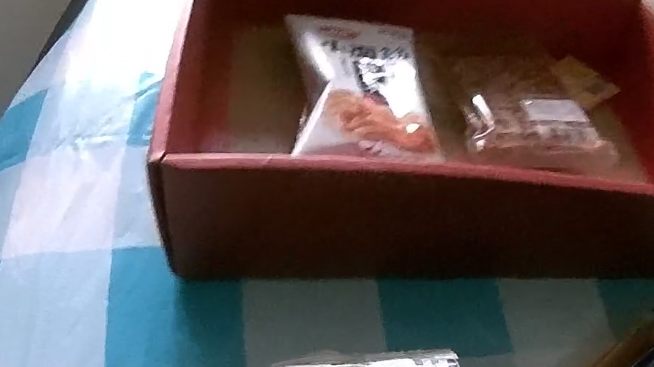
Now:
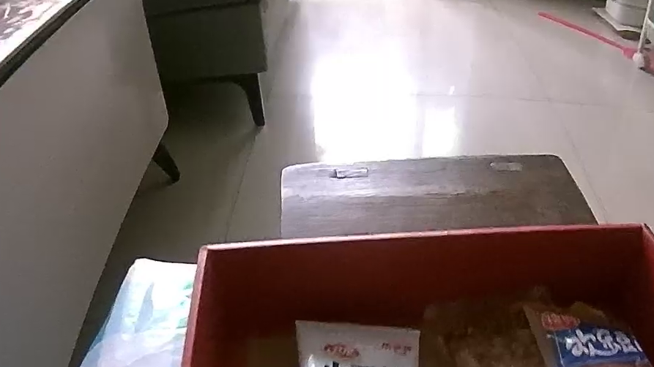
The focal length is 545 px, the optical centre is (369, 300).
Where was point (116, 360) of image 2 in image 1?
[85, 47]
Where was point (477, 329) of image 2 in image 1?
[474, 49]
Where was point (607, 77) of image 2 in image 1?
out of view
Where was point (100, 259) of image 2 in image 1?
[58, 8]
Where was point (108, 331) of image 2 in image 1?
[79, 25]
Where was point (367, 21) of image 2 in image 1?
out of view
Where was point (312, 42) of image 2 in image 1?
out of view
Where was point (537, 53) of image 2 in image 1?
out of view
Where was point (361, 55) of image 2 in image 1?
out of view
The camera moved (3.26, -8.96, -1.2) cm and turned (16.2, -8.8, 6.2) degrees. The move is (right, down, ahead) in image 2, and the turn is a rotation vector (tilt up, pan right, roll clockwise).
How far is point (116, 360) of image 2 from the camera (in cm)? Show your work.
Match in image 1: (85, 47)
Lens distortion: too large to triangulate
Depth ≈ 32.9 cm
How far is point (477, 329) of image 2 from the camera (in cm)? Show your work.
Match in image 1: (474, 49)
Lens distortion: too large to triangulate
Depth ≈ 33.0 cm
